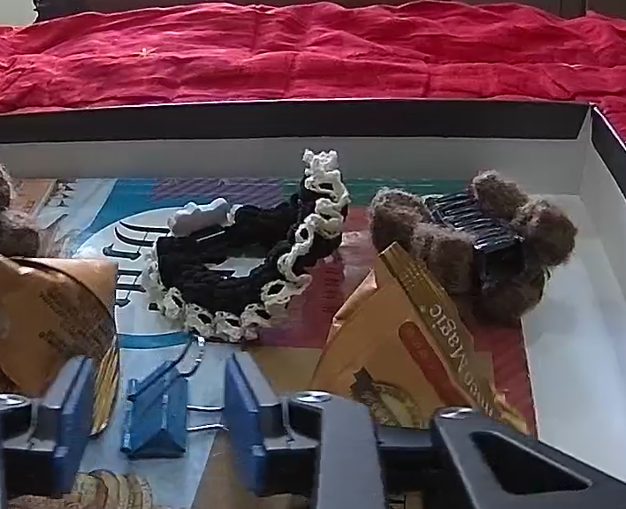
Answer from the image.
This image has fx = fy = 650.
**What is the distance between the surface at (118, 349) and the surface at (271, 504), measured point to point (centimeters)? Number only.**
6.6

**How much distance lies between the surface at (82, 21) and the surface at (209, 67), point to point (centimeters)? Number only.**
18.9

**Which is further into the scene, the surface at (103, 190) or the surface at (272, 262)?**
surface at (103, 190)

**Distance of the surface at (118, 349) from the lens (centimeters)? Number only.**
18.3

